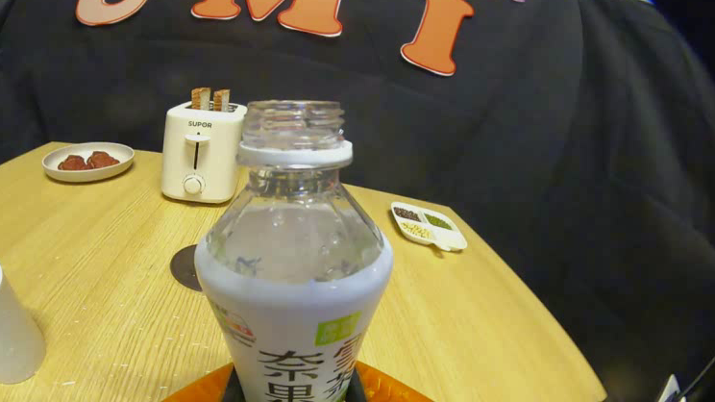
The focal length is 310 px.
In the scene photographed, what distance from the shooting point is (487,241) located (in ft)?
2.949

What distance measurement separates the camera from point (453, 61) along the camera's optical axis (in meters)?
0.678

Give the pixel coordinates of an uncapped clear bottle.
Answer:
(293,283)

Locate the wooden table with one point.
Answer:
(95, 263)

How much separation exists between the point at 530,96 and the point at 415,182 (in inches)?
17.93

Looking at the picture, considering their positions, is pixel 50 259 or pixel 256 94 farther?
pixel 256 94

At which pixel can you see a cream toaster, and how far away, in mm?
[199,153], 407 mm

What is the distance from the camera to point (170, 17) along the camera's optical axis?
52.0 centimetres

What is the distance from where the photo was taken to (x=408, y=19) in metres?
0.618

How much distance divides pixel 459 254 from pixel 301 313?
54.4 cm

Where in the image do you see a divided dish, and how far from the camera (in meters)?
[429,226], 0.605 meters

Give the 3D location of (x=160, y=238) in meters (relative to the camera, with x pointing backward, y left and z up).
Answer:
(-0.342, 0.248, -0.049)

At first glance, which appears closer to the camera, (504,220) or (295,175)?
(295,175)

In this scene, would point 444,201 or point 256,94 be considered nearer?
point 256,94

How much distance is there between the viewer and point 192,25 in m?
0.541

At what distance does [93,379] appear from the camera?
130 millimetres

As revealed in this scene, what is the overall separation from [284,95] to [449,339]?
61.4cm

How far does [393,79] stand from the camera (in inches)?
26.59

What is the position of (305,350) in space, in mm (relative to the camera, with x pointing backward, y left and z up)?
(-78, 13, -48)

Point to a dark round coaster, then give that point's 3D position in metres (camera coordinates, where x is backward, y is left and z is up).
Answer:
(184, 268), at (-0.299, 0.187, -0.083)

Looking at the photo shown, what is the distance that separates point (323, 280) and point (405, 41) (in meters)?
0.734

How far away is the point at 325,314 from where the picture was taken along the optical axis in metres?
0.073
